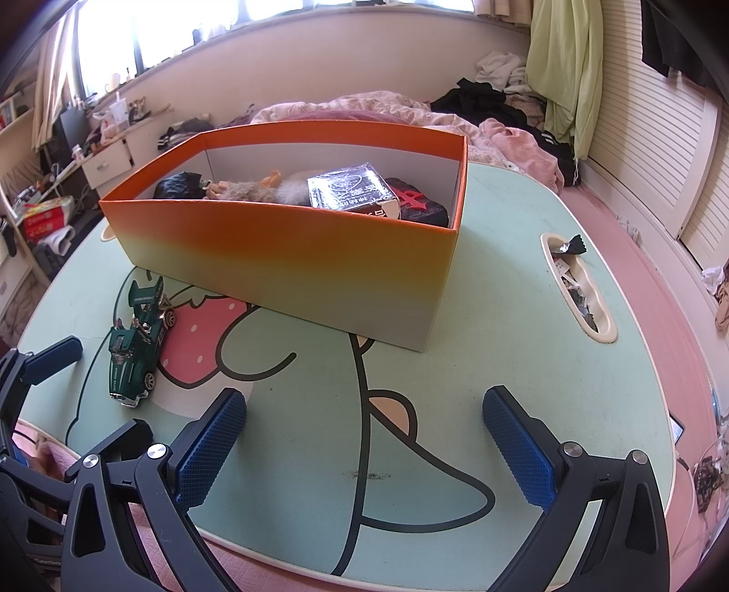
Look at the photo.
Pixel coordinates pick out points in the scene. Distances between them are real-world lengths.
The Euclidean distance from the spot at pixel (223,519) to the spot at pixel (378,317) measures 4.4 inches.
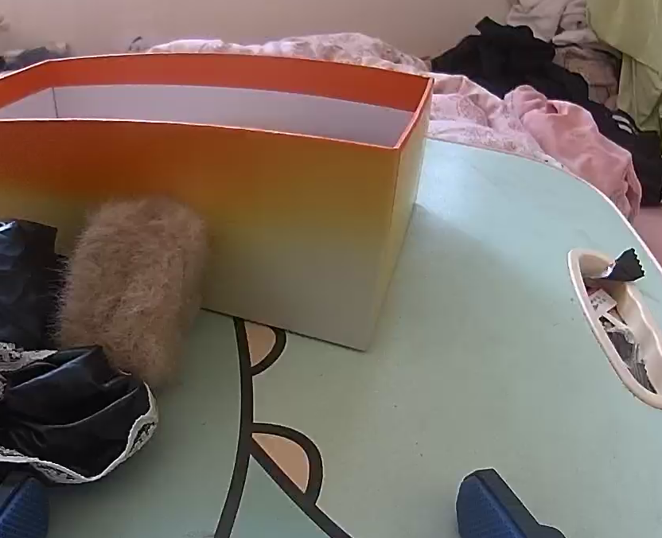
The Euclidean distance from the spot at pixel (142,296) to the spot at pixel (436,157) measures 9.9 inches.
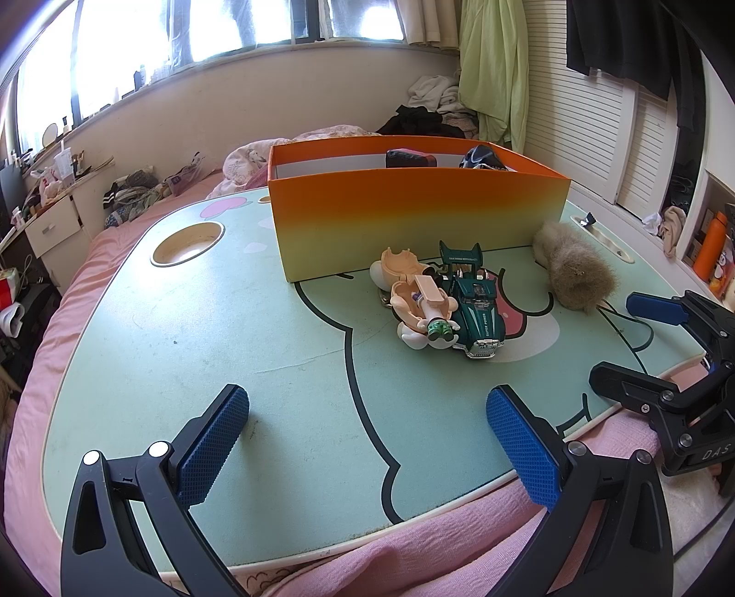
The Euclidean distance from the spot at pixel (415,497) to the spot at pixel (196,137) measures 57.1 inches.
